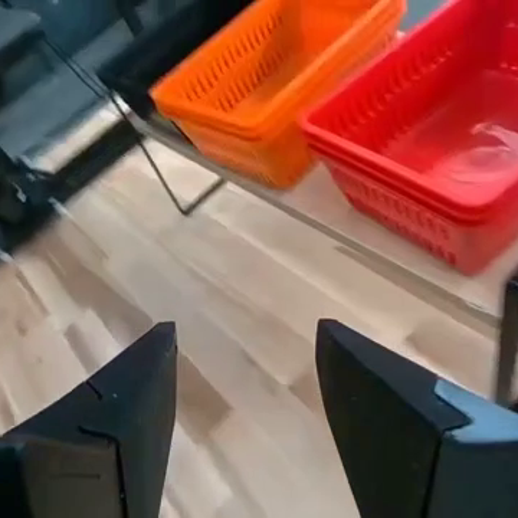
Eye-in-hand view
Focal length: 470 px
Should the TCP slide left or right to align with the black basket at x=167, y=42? Left.
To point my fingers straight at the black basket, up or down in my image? Up.
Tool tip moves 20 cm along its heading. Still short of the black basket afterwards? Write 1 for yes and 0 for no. 1
